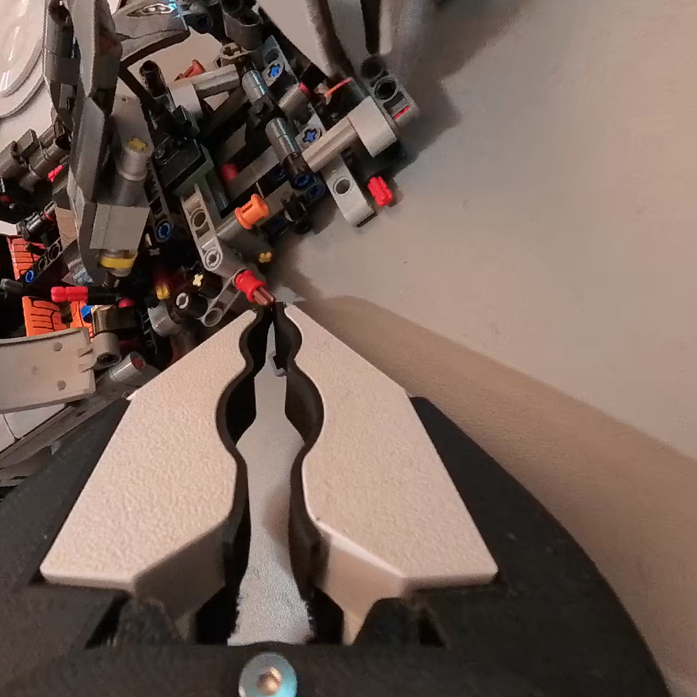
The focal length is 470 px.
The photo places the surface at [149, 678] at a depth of 4.6cm.
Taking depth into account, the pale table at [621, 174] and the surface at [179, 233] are 11.7cm apart.
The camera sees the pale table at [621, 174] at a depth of 12.5cm.
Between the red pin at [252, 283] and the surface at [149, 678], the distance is 10.8cm.
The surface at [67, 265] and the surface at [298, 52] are 10.1cm apart.
